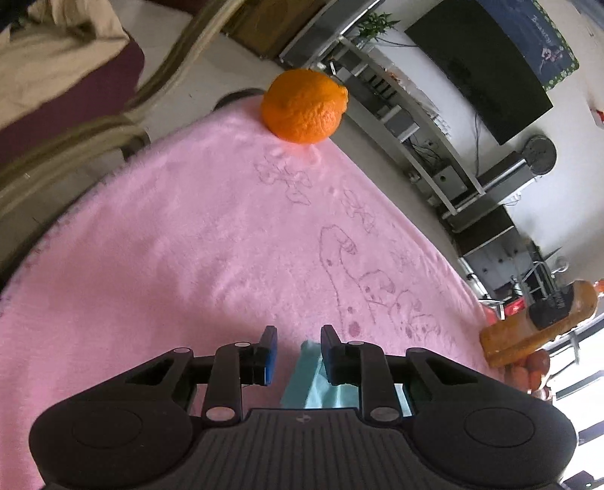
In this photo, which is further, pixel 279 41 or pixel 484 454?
pixel 279 41

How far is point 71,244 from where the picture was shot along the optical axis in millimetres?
114

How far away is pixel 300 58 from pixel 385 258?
2.002 m

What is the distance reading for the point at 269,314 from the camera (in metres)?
0.183

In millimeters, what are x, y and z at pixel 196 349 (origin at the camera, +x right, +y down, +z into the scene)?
(-58, 45, 140)

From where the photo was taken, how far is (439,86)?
1.649 metres

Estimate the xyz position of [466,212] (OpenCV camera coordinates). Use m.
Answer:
(1.377, -0.458, 2.086)

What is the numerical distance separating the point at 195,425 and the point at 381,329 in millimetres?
227

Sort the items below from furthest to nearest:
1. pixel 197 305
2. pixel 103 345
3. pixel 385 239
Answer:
pixel 385 239
pixel 197 305
pixel 103 345

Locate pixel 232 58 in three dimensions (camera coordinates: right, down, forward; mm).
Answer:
(-446, -1281, 1339)

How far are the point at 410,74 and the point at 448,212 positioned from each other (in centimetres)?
118.1

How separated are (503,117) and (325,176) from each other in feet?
7.407

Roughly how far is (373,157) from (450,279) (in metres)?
1.609

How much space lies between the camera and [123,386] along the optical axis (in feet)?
0.207

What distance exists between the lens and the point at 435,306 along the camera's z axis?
1.211ft

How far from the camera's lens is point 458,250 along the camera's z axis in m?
2.159

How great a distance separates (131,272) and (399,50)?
7.537ft

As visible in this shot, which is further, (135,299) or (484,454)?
(135,299)

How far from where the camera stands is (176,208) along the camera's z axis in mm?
173

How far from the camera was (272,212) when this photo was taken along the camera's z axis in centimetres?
23.6

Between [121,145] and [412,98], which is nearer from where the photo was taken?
[121,145]

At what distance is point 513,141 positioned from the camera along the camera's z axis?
5.570 feet

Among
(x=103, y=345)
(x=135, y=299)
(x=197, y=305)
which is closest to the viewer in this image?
(x=103, y=345)
